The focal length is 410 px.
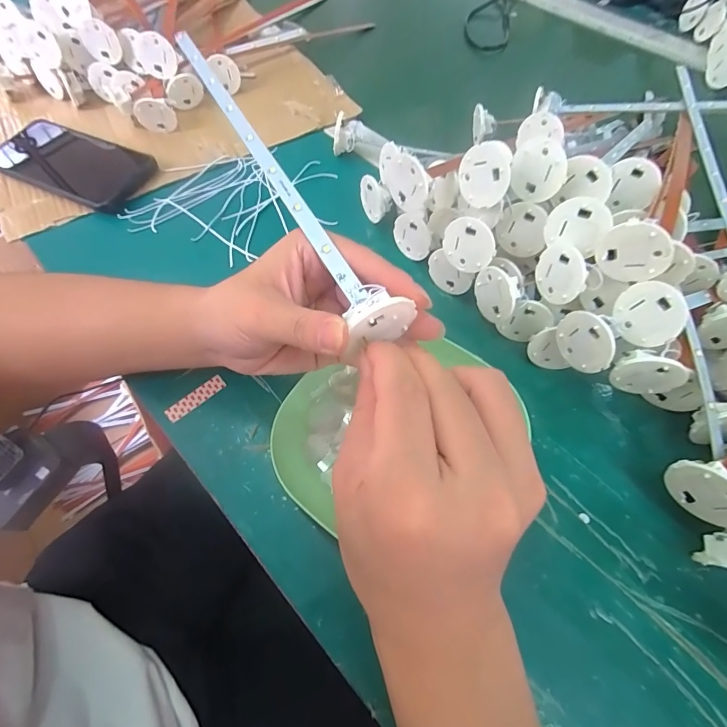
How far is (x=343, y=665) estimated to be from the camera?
8.54 inches

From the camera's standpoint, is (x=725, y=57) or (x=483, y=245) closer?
(x=483, y=245)

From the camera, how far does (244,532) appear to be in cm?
25.1

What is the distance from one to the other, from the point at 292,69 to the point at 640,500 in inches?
22.37

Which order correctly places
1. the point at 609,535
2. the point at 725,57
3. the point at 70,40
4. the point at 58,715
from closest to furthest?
the point at 609,535 < the point at 58,715 < the point at 70,40 < the point at 725,57

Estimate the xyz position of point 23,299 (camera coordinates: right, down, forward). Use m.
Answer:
(-0.230, -0.043, 0.275)

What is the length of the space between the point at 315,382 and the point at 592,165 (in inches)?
9.02

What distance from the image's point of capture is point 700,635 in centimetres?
22.2

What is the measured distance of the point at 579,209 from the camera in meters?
0.26

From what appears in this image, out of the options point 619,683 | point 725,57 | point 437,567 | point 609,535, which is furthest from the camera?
point 725,57

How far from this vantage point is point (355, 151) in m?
0.41

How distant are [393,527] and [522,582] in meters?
0.16

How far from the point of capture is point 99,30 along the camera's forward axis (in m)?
0.42

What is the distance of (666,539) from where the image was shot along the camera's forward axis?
0.24 m

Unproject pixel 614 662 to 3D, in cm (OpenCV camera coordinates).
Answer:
(13.3, 15.9, 21.6)

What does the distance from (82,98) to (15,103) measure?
93 mm

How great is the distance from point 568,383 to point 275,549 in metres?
0.23

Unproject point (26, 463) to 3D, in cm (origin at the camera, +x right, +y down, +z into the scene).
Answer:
(-33.2, 9.9, 40.0)

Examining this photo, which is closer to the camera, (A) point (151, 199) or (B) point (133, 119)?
(A) point (151, 199)

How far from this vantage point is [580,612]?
0.747 feet

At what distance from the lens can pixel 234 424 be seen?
28.5 cm

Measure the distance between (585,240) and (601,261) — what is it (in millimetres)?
20

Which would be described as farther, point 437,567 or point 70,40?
point 70,40
